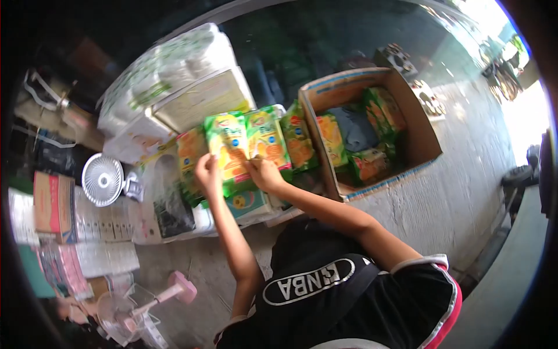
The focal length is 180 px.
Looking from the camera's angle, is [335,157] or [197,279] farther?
[197,279]

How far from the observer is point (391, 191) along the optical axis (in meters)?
1.299

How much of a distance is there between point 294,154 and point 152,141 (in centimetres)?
45.8

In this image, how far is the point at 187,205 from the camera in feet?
1.570

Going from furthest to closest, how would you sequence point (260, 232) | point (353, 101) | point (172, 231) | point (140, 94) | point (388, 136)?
point (260, 232) > point (353, 101) > point (388, 136) > point (172, 231) > point (140, 94)

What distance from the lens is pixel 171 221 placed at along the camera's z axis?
1.593 feet

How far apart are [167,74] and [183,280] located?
5.490 ft

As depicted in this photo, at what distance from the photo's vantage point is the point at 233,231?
1.223 feet

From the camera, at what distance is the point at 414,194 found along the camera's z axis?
4.135 ft

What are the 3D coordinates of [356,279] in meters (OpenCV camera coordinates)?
(0.097, 0.138, 0.186)

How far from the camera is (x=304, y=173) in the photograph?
2.067 ft

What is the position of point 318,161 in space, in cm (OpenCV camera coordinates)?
(11.4, -3.7, 54.8)

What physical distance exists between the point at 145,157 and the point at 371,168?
864 millimetres

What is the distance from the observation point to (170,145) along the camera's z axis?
523 mm

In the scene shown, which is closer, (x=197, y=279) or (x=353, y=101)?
(x=353, y=101)

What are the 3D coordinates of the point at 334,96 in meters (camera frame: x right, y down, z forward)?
(0.210, -0.301, 0.639)

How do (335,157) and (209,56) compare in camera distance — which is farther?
(335,157)

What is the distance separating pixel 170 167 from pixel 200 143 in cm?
15.8

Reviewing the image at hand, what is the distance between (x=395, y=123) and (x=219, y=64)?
65.4cm

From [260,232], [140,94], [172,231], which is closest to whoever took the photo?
[140,94]

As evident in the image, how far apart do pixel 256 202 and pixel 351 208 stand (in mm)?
328

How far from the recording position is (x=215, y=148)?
430mm

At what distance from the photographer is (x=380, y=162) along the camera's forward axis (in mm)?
642
